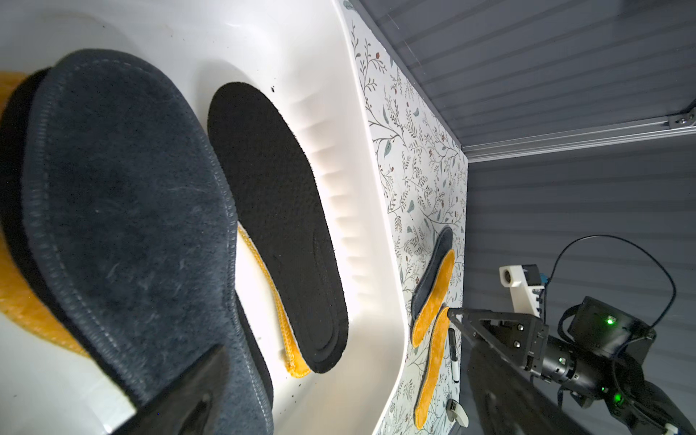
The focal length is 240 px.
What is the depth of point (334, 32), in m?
0.182
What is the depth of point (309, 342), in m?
0.211
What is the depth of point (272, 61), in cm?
20.6
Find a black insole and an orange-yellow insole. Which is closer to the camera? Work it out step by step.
Black insole: at (264, 164), depth ≈ 18.6 cm
Orange-yellow insole: at (436, 296), depth ≈ 50.7 cm
Compare the depths: 18.6 < 50.7
Closer: black insole
